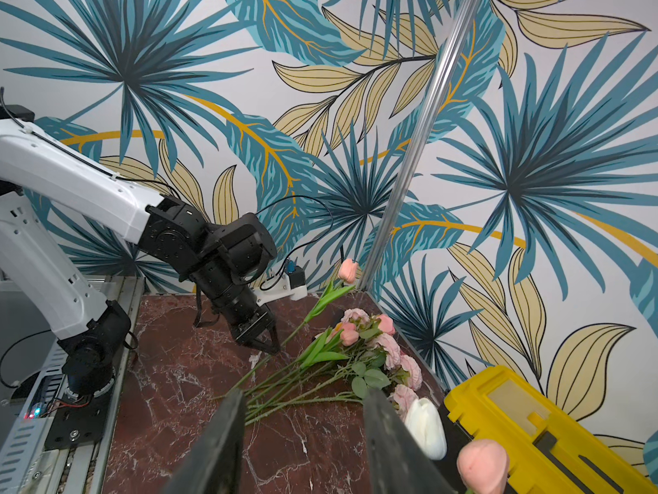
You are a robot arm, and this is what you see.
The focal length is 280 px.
how far away is point (566, 41) from the camera in this shot
Options: 46.2 in | 23.1 in
Answer:
23.1 in
what is distance of point (332, 134) to the camera
Options: 199.1 in | 56.3 in | 105.8 in | 29.9 in
Answer:
29.9 in
How far from point (24, 37) is point (161, 82)?
Options: 5.2 in | 14.2 in | 8.6 in | 3.2 in
Answer:
8.6 in
So how far away from us is point (174, 332) in this picture?
Options: 24.2 in | 12.0 in | 48.8 in
Answer:
24.2 in
Need the camera-distance difference: point (367, 59) minus point (24, 37).
Options: 10.4 in | 15.8 in | 23.8 in | 6.9 in
Answer:
10.4 in
